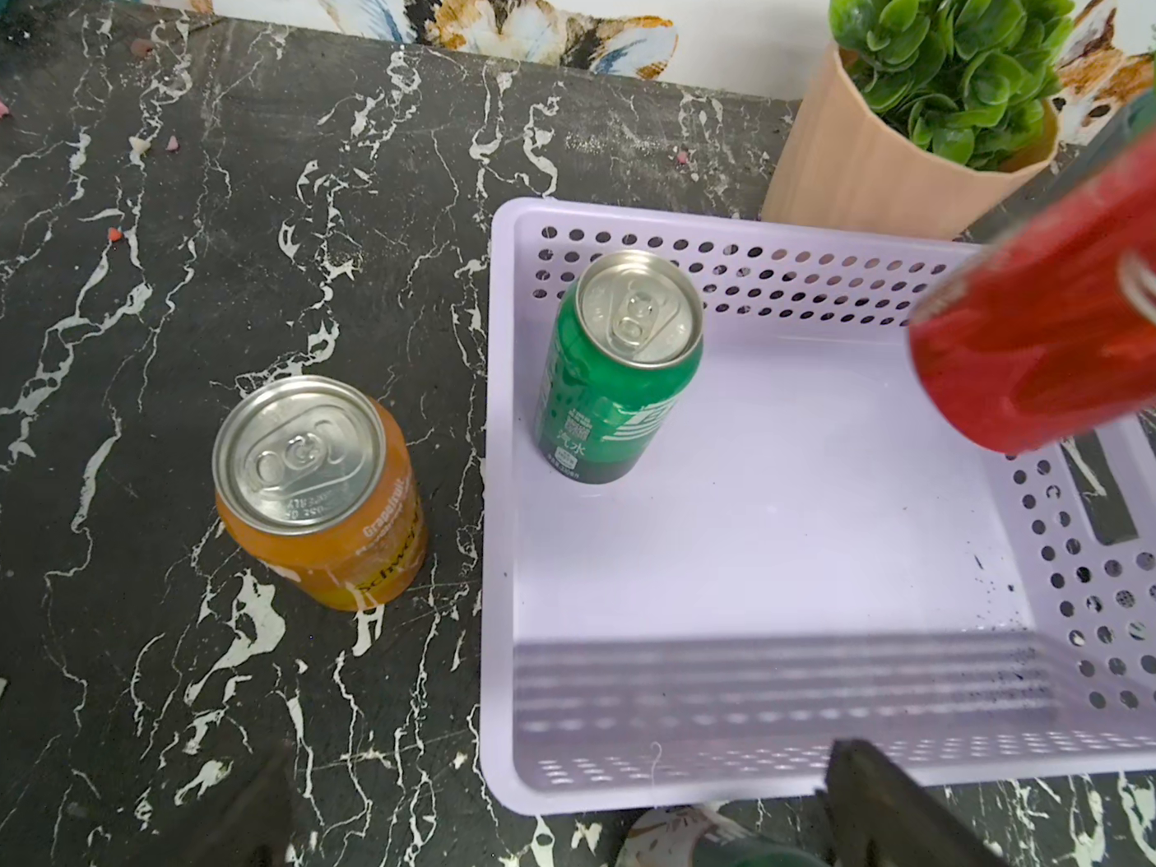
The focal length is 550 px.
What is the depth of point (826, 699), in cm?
29.3
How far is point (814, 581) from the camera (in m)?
0.315
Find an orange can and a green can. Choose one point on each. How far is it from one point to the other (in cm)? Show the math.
Orange can: at (315, 484), depth ≈ 18.0 cm
Green can: at (627, 330), depth ≈ 22.1 cm
Difference in the image plane ≈ 11.9 cm
Depth difference = 22.1 - 18.0 = 4.1 cm
Straight-line distance = √(difference in the image plane² + depth difference²) = √(11.9² + 4.1²) = 12.6 cm
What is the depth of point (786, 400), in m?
0.358
